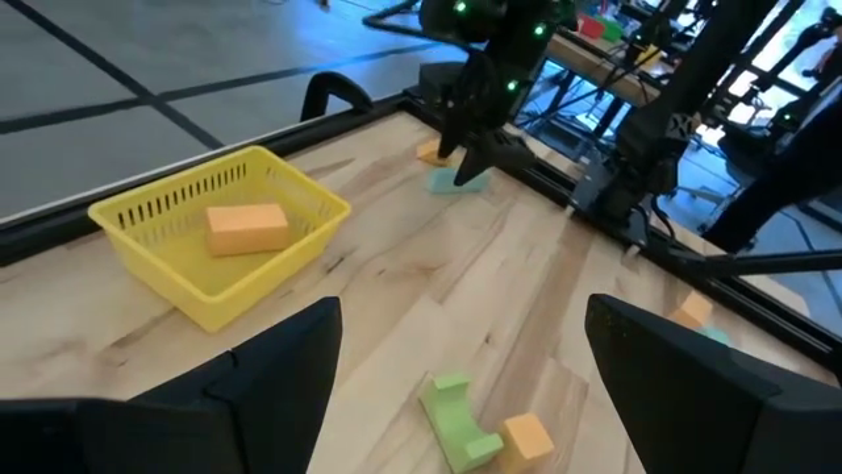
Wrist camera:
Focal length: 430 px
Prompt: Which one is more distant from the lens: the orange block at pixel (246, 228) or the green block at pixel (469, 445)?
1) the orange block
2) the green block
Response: 1)

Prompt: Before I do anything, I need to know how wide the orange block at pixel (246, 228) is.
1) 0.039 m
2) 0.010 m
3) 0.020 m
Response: 1)

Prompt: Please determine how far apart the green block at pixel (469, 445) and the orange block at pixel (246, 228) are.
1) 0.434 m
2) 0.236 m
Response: 2)

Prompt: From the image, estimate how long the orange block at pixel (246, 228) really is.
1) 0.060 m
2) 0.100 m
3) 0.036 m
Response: 1)

